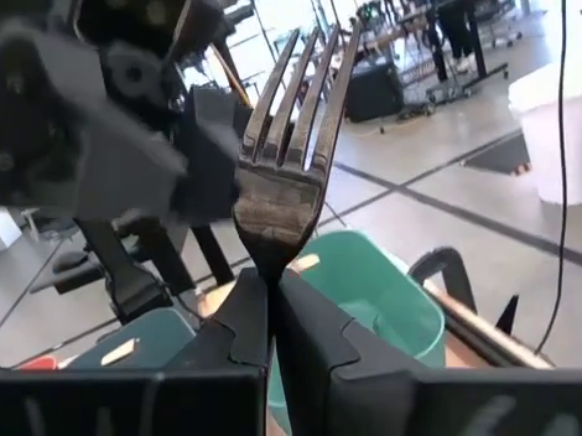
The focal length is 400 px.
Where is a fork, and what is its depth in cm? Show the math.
Location: (279, 204)
Edges: (243, 139), (332, 158)
Apparent size = sqrt((332 - 243)^2 + (158 - 139)^2) = 91 px
True size ≈ 2.2 cm
Depth = focal length * true size / apparent size = 400 * 2.2 / 91 = 9.7 cm
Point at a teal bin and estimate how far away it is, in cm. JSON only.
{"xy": [356, 275], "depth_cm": 56.3}
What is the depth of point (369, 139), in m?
4.05
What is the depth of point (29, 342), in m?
2.98
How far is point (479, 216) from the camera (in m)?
2.13
